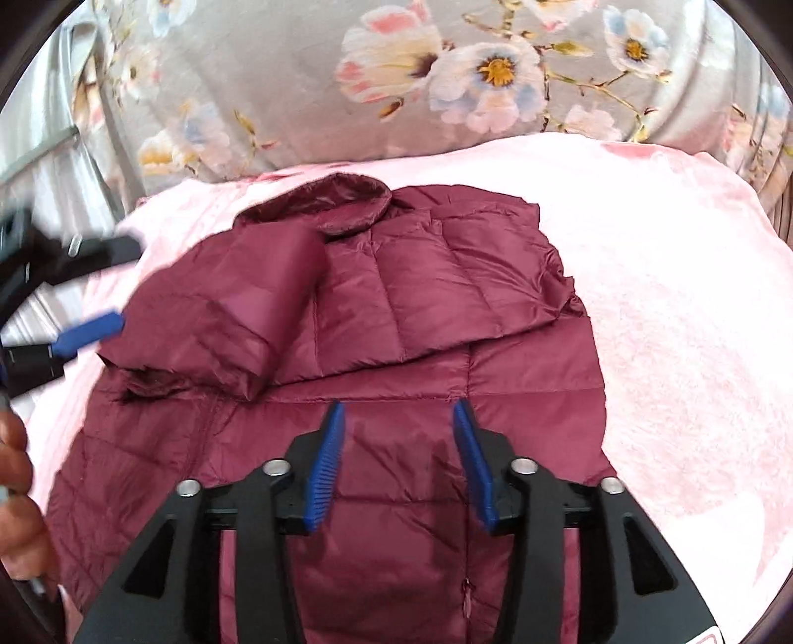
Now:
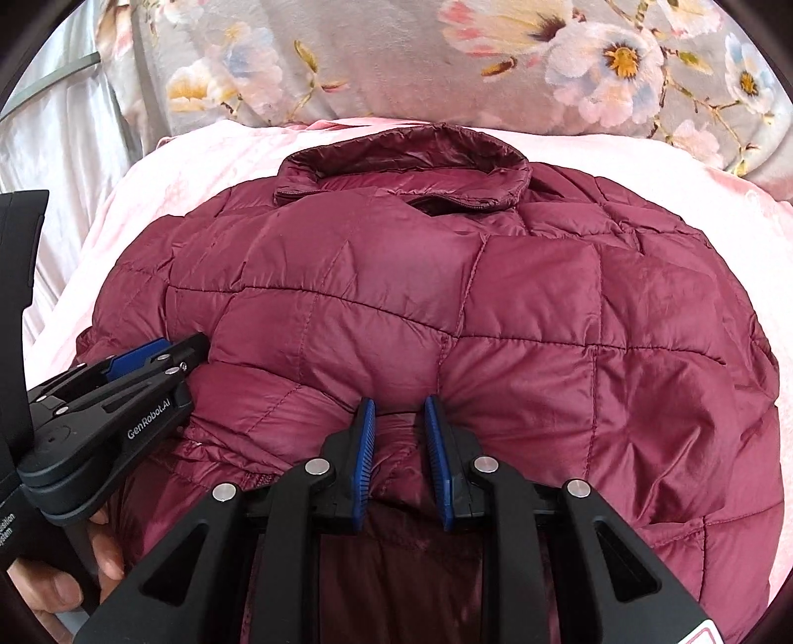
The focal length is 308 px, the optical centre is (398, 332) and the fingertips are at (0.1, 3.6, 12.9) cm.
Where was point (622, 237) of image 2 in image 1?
[429, 229]
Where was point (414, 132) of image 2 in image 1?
[318, 184]
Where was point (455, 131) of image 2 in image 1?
[345, 177]
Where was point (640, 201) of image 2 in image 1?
[484, 195]
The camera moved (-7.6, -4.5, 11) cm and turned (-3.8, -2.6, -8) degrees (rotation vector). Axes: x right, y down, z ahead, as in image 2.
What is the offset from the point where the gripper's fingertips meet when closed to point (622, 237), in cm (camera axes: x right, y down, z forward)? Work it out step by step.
Match in image 1: (429, 229)
Lens distortion: too large to triangulate
Depth by eye: about 14.0 cm
Right of the camera: about 13.3 cm
Down from the camera: about -5.7 cm
From the fingertips = (right, down, depth) - fingertips = (13.3, -5.7, 14.0) - (0.1, 3.6, 12.9) = (13.2, -9.3, 1.1) cm
Would closing now pinch that exact spot? no
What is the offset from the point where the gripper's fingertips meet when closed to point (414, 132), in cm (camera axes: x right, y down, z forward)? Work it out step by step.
Match in image 1: (318, 184)
Lens distortion: too large to triangulate
Depth by eye: about 24.7 cm
Right of the camera: about 1.5 cm
Down from the camera: about -19.1 cm
From the fingertips = (right, down, depth) - fingertips = (1.5, -19.1, 24.7) - (0.1, 3.6, 12.9) = (1.4, -22.7, 11.8) cm
Would closing now pinch that exact spot? no
